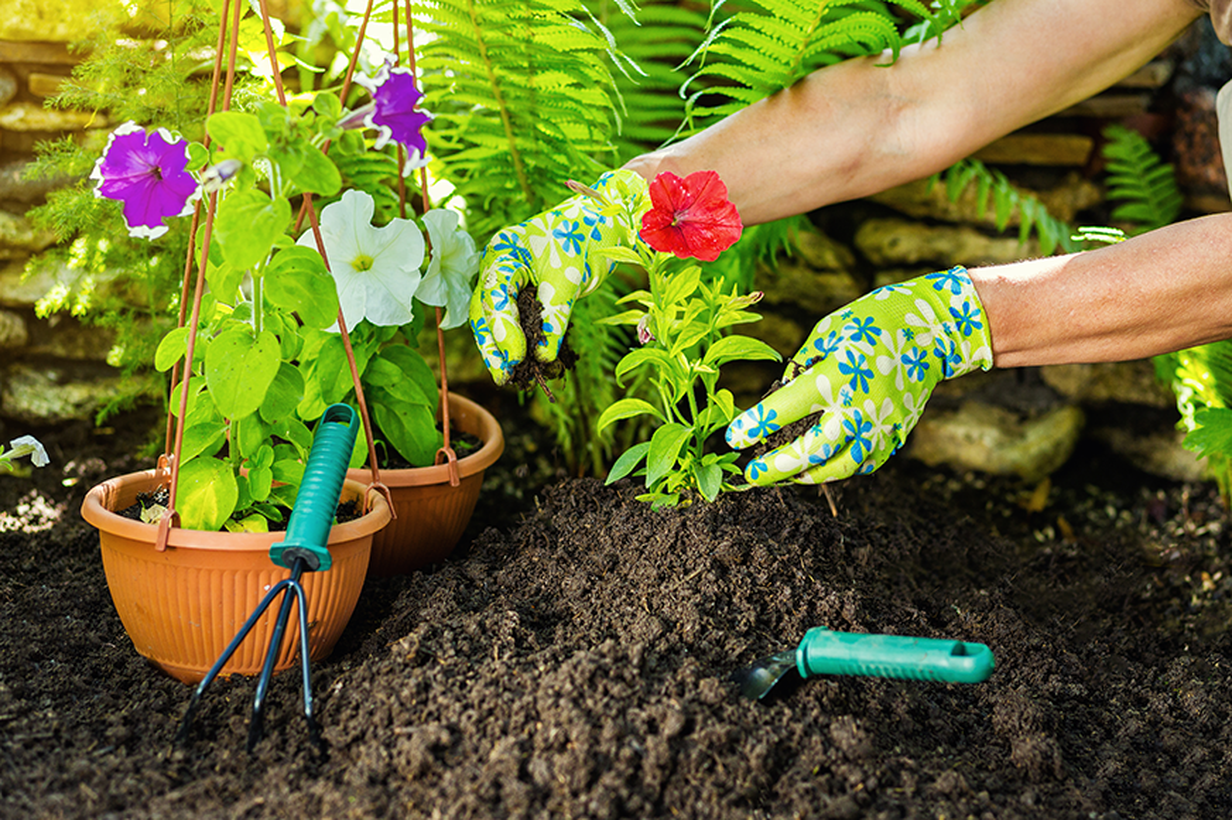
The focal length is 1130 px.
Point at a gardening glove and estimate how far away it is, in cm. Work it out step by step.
Pixel: (868, 378)
Endpoints: (746, 479), (972, 290)
Apparent size = √((972 - 746)² + (479 - 290)²) = 295 px
Physical size ≈ 22.1 cm
Depth = focal length × physical size / apparent size = 1130 × 22.1 / 295 = 84.7 cm
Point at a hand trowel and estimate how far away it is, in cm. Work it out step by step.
Pixel: (871, 660)
Endpoints: (732, 675), (989, 655)
Apparent size = √((989 - 732)² + (675 - 655)²) = 258 px
Physical size ≈ 16.1 cm
Depth = focal length × physical size / apparent size = 1130 × 16.1 / 258 = 70.5 cm
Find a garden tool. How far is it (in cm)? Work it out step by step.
Pixel: (300, 563)
Endpoints: (249, 750), (348, 405)
Apparent size = √((348 - 249)² + (750 - 405)²) = 359 px
Physical size ≈ 23.5 cm
Depth = focal length × physical size / apparent size = 1130 × 23.5 / 359 = 74.0 cm
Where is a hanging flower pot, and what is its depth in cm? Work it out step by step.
Pixel: (218, 584)
Endpoints: (105, 570), (359, 593)
Apparent size = √((359 - 105)² + (593 - 570)²) = 255 px
Physical size ≈ 17.8 cm
Depth = focal length × physical size / apparent size = 1130 × 17.8 / 255 = 78.9 cm
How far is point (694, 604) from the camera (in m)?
0.826
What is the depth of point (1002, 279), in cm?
88.8
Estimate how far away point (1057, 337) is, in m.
0.889
